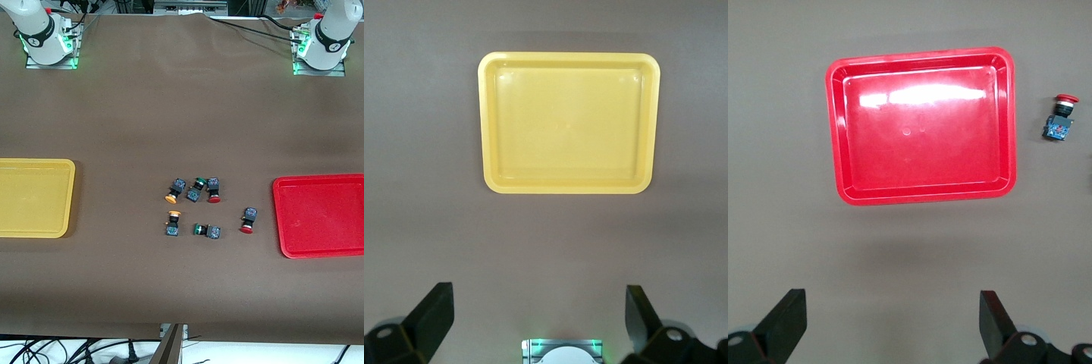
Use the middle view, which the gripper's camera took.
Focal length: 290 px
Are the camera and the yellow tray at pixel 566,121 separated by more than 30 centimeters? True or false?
True.
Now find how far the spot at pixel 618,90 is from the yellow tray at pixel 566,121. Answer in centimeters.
Around 12 centimeters.
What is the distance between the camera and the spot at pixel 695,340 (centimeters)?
Around 10 centimeters.
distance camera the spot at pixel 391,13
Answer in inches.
Around 22 inches.
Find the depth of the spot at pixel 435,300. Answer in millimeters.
Around 132 millimeters.
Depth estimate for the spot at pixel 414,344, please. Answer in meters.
Around 0.11 meters.
